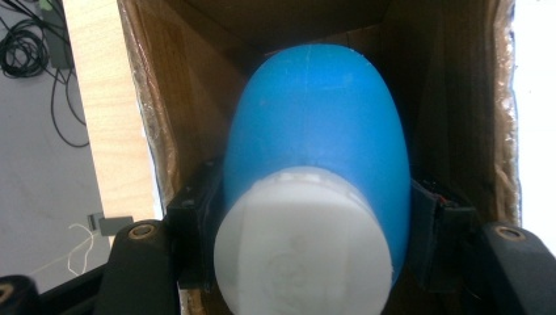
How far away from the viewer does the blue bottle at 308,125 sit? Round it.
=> about 7 cm
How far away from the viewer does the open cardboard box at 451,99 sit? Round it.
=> about 9 cm
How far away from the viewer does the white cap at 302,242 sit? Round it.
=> about 5 cm
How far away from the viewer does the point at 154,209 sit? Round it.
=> about 31 cm
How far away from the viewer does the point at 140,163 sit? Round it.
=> about 30 cm
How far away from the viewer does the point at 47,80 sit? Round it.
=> about 112 cm
